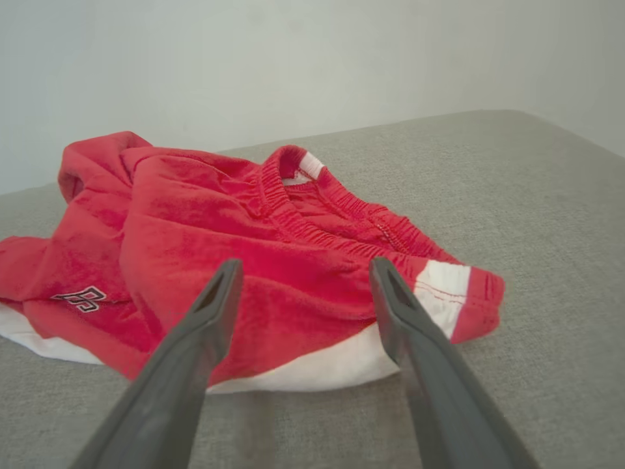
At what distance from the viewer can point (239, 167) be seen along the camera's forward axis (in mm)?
255

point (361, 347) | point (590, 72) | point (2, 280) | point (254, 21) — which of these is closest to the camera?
point (361, 347)

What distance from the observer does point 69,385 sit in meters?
0.156

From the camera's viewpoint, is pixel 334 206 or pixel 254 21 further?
pixel 254 21

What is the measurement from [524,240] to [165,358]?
21.5 centimetres

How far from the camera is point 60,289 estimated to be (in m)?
0.182

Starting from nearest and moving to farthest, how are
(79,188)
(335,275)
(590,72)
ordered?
1. (335,275)
2. (79,188)
3. (590,72)

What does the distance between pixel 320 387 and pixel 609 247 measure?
20.1 cm

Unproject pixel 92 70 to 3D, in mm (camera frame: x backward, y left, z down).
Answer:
(-520, 352, -262)

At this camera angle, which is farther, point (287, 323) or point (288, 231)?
point (288, 231)

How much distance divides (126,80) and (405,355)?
62.7 centimetres

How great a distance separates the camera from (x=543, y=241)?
0.649ft

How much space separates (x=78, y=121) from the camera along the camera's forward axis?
55.6 centimetres

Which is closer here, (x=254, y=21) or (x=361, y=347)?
(x=361, y=347)

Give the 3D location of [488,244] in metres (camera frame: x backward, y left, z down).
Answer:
(-0.200, -0.113, 0.006)

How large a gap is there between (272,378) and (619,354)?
161 mm

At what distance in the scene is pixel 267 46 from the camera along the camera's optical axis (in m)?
0.525

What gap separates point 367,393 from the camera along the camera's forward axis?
13.6 centimetres

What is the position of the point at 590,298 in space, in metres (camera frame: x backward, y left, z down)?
(-0.161, -0.150, 0.034)

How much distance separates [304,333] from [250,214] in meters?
0.102

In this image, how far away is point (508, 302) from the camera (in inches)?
6.46

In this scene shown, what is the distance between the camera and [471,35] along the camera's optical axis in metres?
0.534

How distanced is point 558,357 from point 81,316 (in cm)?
25.4
